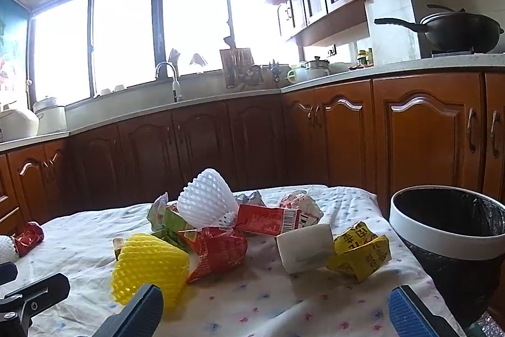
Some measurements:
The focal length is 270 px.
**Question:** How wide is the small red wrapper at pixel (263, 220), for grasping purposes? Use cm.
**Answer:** 3.0 cm

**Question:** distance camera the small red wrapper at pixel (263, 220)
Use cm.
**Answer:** 30.1 cm

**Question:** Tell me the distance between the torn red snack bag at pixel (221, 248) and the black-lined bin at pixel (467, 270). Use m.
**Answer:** 0.285 m

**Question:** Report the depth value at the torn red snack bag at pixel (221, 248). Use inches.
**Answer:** 11.2 in

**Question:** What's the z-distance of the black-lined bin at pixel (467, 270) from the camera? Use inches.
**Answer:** 9.8 in

